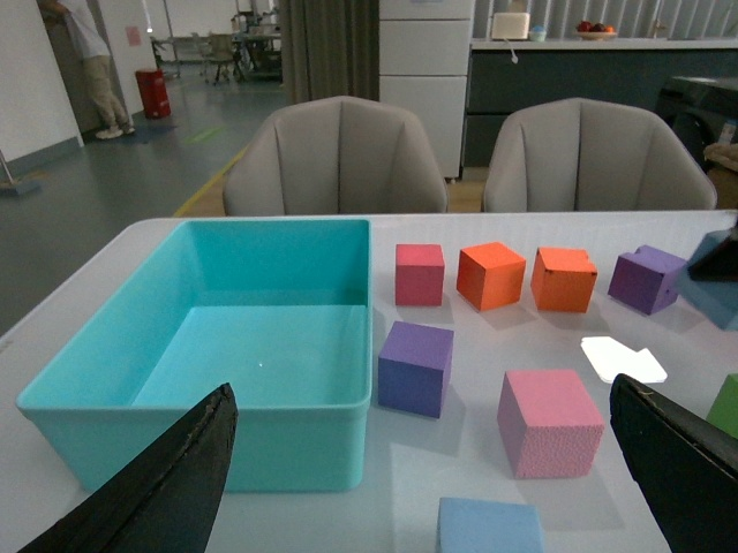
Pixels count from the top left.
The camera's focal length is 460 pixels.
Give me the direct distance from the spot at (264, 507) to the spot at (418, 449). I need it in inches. Somewhere around 5.2 in.
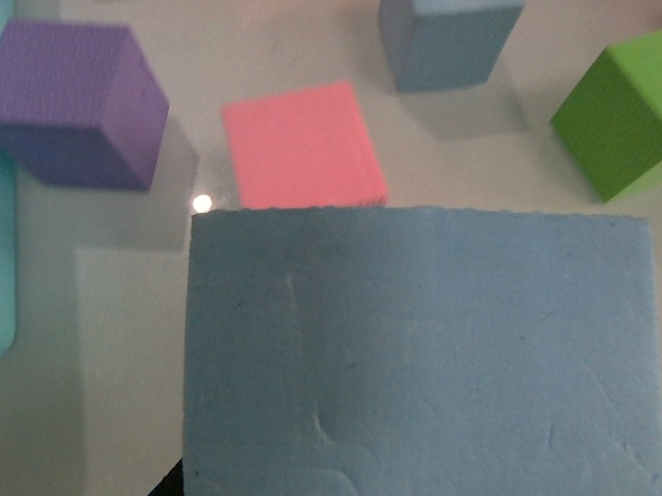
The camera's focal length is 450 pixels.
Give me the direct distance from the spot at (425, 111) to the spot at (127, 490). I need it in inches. Somewhere around 9.9 in.
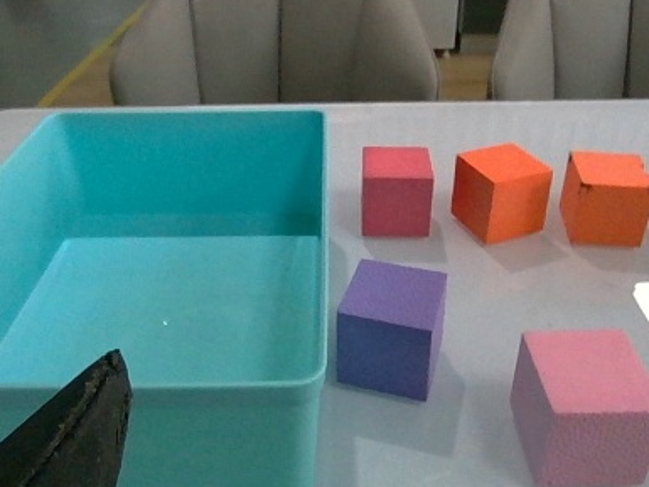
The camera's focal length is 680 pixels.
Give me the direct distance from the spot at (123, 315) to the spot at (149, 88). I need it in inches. Somewhere around 22.4 in.
